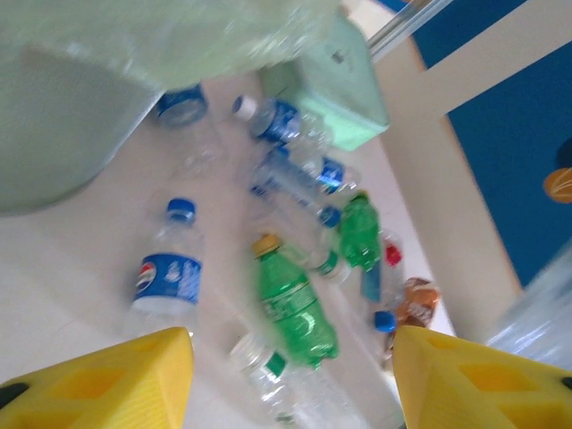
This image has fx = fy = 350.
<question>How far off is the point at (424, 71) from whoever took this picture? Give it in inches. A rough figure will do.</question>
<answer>31 in</answer>
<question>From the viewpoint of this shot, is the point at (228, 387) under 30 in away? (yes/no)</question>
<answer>yes</answer>
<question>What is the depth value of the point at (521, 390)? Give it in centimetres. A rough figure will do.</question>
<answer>6 cm</answer>
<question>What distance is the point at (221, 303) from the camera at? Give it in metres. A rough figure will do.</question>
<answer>0.39 m</answer>
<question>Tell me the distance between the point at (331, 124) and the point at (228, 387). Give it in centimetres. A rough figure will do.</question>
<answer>42 cm</answer>
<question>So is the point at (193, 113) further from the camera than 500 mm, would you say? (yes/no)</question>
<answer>no</answer>
